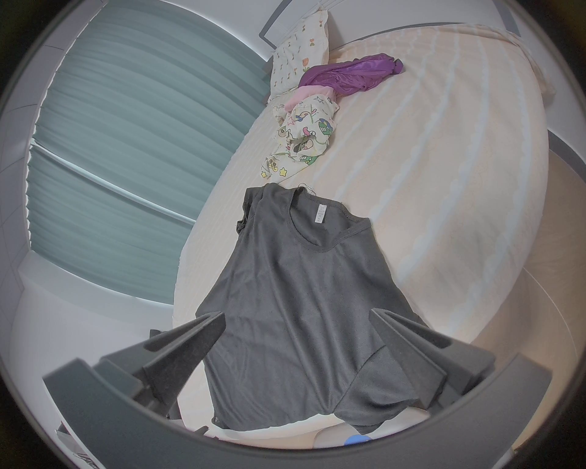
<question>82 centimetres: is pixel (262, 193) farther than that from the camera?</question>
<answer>No</answer>
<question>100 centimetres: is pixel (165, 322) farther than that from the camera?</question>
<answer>Yes</answer>
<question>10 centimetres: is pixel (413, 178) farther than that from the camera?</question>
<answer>Yes</answer>
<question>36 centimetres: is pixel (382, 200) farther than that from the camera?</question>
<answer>No</answer>
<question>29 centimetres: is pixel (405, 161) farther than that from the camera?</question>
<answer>No</answer>
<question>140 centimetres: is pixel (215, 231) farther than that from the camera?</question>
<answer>No</answer>
